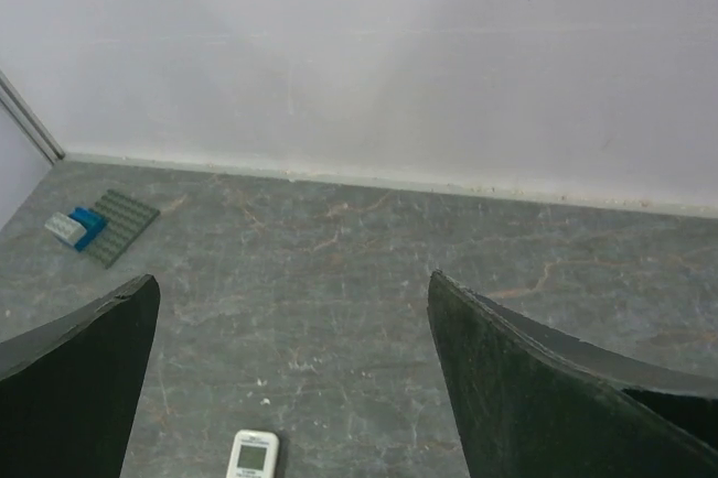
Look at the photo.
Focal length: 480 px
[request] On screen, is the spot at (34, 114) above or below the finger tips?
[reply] above
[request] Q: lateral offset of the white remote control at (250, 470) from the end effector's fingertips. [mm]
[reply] left by 45
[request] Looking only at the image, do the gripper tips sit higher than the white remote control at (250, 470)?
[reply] yes
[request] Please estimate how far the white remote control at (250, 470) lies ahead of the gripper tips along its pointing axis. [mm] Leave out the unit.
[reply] 36
